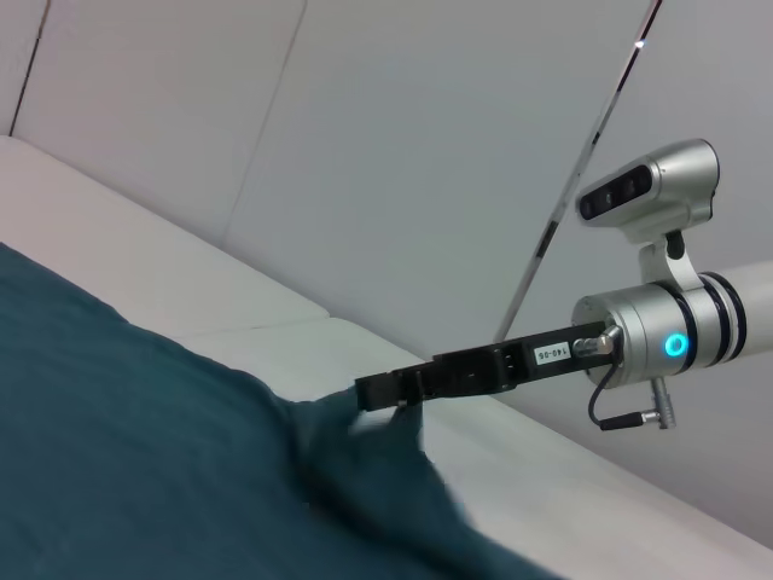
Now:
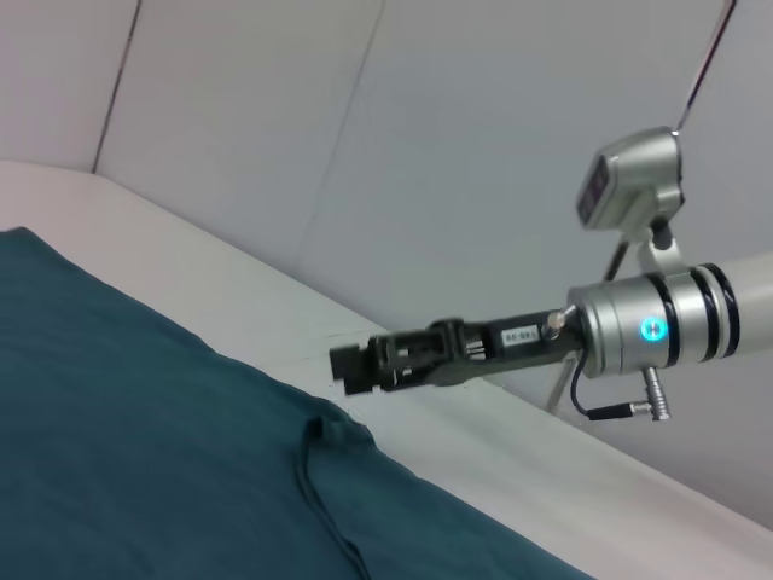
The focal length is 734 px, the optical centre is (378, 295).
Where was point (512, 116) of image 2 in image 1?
[446, 95]
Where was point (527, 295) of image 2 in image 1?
[456, 276]
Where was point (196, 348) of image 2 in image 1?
[107, 321]
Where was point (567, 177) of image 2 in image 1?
[498, 158]
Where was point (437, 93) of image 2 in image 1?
[372, 68]
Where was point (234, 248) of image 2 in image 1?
[159, 221]
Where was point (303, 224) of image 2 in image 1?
[232, 198]
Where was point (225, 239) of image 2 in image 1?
[149, 212]
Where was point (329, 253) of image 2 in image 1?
[258, 229]
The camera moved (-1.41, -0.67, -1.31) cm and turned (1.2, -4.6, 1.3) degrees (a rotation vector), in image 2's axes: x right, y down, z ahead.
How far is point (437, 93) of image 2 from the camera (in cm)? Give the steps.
Match in image 1: (372, 68)
Lens distortion: small
With the camera's turn undone = (372, 68) rotated by (-1.2, 4.6, -1.3) degrees = (426, 84)
Parallax in x = 426 - 437 = -11 px
Pixels from centre = 426 - 378 = 48 px
Depth = (focal length * move right - pixels from centre * move ahead) / parallax = (734 * (-1.41) - 48 * (-1.31)) / (-11) = (-1034.94 - (-62.88)) / (-11) = -972.06 / (-11) = 88.4 cm
